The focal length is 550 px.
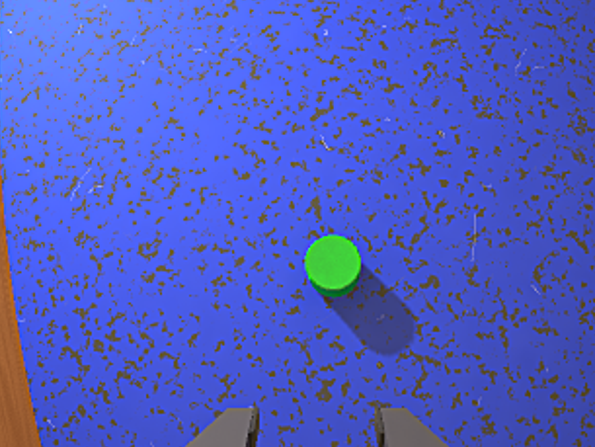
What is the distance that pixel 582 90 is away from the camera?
437mm

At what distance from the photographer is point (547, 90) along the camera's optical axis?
1.442ft

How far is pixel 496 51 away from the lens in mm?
454

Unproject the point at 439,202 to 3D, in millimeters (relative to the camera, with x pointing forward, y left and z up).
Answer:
(419, -110, 17)

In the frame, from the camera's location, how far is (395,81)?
1.483 feet

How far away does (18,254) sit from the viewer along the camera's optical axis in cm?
43.8

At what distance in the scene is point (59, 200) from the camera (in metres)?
0.448

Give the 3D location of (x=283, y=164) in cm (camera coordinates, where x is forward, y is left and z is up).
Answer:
(43.8, 1.1, 4.7)

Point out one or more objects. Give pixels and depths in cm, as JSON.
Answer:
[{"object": "cylinder", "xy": [332, 266], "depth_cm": 37.8}]

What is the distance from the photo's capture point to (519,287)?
15.56 inches

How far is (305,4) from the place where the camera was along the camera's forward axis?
1.581ft
